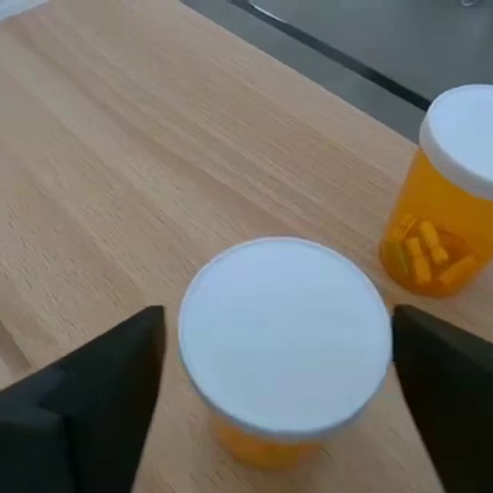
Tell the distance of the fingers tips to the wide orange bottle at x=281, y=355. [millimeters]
Right now, the wide orange bottle at x=281, y=355 is 23 mm from the gripper tips.

